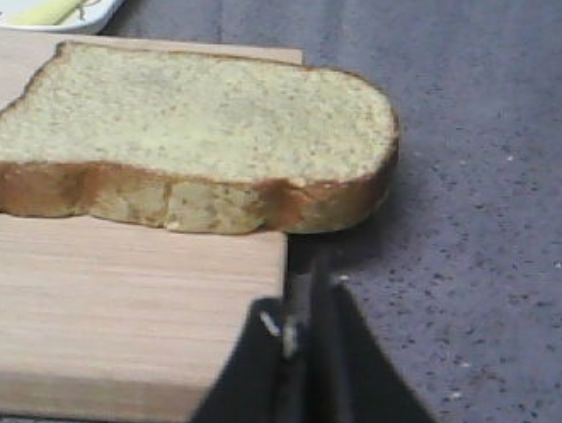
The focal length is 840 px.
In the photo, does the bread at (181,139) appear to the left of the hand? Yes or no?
yes
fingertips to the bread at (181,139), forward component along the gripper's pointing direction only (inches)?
6.5 in in the pointing direction.
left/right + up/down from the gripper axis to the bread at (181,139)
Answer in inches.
Move the gripper 1.6 in left and 1.2 in down.
